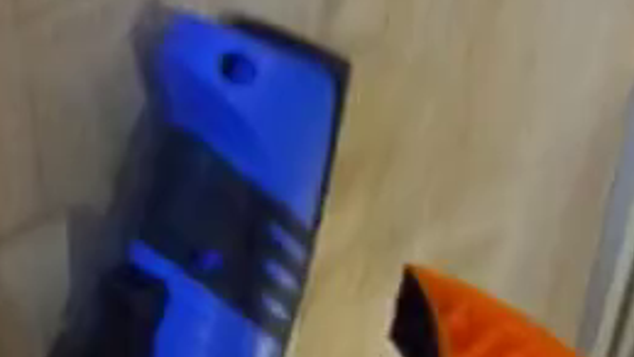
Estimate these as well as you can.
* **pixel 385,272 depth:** 11.6 inches
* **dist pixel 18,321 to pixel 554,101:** 7.5 inches
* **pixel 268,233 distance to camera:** 7.6 inches
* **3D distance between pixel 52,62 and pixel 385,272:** 5.8 inches
